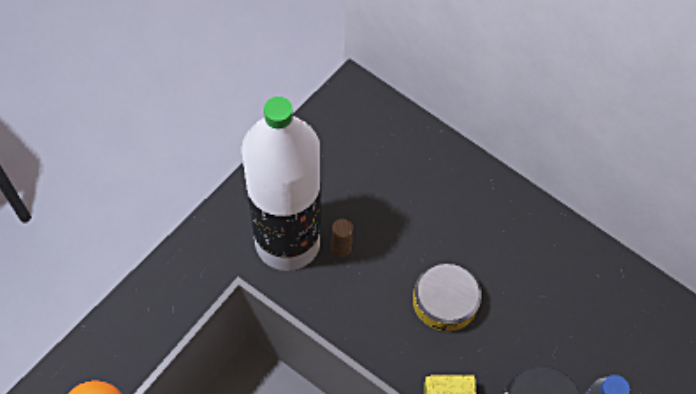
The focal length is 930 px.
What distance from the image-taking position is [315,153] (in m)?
1.033

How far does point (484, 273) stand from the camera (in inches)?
48.46

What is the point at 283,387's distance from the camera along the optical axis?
114.4 cm

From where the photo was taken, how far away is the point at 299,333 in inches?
40.07

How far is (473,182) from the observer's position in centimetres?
129.8
